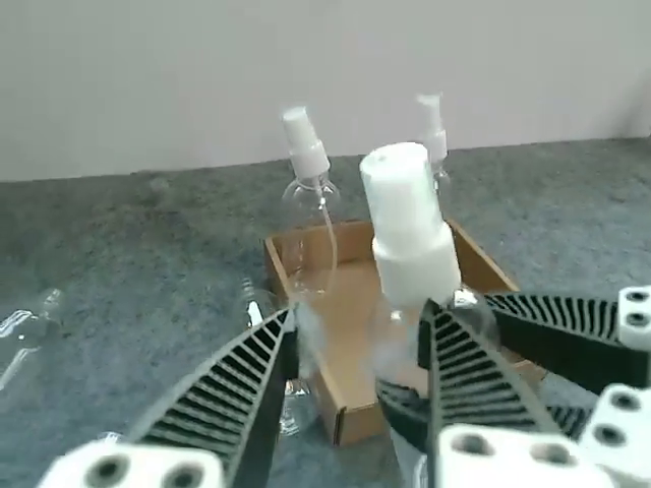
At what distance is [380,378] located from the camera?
132 millimetres

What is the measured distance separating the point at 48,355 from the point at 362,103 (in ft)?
1.21

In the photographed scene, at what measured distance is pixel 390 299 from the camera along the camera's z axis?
13.1 centimetres

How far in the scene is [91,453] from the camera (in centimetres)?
7.4

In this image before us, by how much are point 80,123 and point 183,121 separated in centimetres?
9.1

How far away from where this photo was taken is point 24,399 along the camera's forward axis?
0.874 feet

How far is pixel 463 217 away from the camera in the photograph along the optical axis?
0.41 m

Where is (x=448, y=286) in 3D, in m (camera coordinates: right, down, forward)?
(0.034, 0.012, 0.126)

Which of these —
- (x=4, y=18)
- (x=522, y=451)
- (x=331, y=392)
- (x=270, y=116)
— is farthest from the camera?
(x=270, y=116)

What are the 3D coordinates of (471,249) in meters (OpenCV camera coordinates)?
(0.108, 0.004, 0.339)

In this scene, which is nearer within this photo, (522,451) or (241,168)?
(522,451)

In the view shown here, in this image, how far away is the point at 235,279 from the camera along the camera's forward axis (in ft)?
1.13

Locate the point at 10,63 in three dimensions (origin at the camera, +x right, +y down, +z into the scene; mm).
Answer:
(-262, -150, 381)

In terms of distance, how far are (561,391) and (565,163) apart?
0.942ft

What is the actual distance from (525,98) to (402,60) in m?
0.17

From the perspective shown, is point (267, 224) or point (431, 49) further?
point (431, 49)

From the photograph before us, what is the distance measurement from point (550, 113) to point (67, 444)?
588 mm

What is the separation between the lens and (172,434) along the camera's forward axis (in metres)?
0.08

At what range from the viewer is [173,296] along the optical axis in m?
0.33

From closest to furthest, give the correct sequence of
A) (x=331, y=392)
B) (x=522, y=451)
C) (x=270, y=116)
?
(x=522, y=451) < (x=331, y=392) < (x=270, y=116)

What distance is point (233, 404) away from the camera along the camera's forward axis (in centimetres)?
9.2

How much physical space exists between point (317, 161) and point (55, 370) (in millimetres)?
206
